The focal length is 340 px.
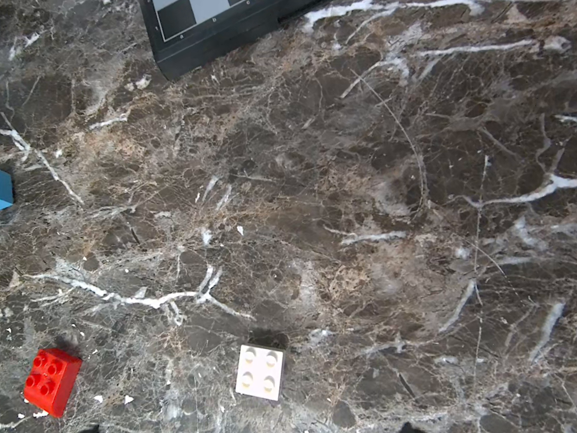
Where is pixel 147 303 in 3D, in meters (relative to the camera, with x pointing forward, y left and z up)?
(0.282, 0.124, -0.072)

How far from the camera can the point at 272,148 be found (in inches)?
12.00

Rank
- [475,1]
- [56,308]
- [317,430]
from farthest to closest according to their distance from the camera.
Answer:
[475,1] → [56,308] → [317,430]

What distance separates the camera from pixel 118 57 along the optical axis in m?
0.349

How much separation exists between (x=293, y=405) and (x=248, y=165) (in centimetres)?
18.7

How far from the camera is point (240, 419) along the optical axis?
25.2cm

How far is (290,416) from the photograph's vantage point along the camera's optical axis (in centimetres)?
25.0

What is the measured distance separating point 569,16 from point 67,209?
449mm

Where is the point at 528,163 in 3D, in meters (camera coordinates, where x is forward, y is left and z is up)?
(0.279, -0.173, 0.034)

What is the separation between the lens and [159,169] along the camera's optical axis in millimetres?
313

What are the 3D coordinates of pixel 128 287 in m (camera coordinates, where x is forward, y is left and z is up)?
(0.287, 0.144, -0.060)

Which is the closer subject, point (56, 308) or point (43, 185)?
point (56, 308)

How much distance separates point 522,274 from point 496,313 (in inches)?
1.24

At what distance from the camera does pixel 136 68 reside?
344mm

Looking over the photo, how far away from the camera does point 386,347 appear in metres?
0.256

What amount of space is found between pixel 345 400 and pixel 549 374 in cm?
13.4

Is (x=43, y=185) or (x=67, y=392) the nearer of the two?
(x=67, y=392)

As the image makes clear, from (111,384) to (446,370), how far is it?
10.41 inches

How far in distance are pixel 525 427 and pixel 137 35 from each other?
451 mm

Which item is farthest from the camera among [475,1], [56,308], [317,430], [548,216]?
[475,1]

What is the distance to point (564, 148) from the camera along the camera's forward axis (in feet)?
0.915

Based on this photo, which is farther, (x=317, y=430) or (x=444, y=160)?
(x=444, y=160)

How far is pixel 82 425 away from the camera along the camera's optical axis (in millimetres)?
261
